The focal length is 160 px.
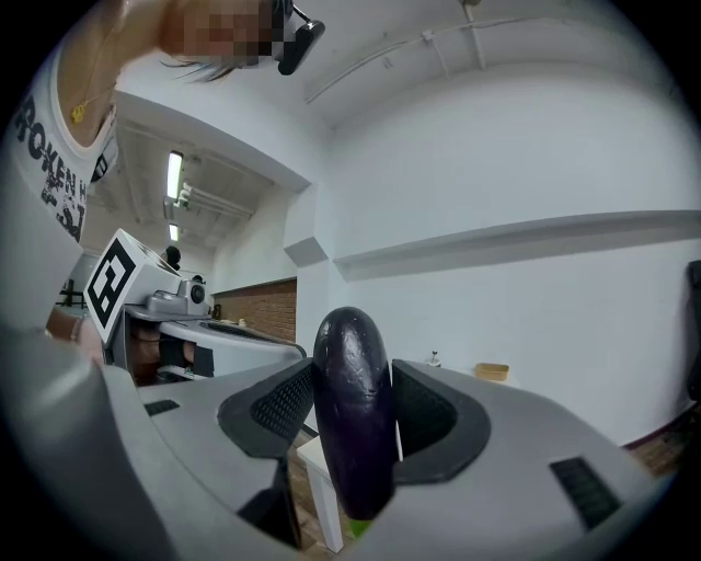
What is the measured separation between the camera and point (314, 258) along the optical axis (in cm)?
137.5

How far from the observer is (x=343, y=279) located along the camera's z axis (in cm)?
139.5

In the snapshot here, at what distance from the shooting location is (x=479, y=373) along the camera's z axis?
659 mm

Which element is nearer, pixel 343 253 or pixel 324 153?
pixel 343 253

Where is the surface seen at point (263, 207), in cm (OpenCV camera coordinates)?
(-164.6, -131.6, 269.6)

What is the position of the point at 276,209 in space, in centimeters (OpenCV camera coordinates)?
(-117.6, -106.9, 231.5)

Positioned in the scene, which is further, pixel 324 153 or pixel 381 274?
pixel 324 153

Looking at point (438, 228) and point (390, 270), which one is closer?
point (438, 228)

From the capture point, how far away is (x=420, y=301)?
1.018m

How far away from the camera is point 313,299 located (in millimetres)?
1357

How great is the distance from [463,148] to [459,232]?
0.622 metres

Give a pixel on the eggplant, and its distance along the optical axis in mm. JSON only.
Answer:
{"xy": [354, 416], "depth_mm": 79}

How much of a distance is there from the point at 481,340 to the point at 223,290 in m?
4.911

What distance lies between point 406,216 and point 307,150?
1.204 metres

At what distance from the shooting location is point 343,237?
127.9 cm

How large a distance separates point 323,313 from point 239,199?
3.356 metres

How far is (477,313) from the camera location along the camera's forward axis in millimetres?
801

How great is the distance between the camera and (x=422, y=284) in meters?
1.026
